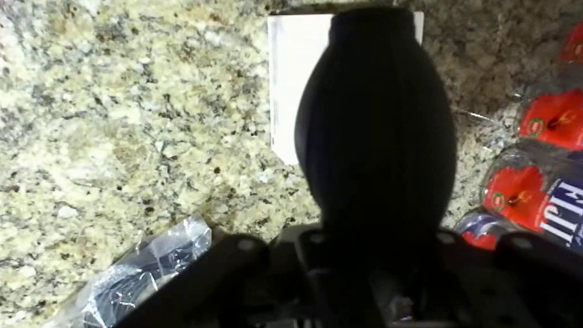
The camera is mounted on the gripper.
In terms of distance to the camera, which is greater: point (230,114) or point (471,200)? Point (471,200) is further away.
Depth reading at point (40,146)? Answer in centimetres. Point (40,146) sits about 32.9 centimetres away.
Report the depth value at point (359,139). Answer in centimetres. I'd say 13.8 centimetres.
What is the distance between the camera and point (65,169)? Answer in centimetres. Somewhere near 33.9 centimetres.
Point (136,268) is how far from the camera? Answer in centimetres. I'd estimate 35.3 centimetres.
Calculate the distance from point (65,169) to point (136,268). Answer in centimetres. Straight line: 8.9 centimetres.
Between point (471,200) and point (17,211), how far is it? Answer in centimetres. The distance is about 38.0 centimetres.
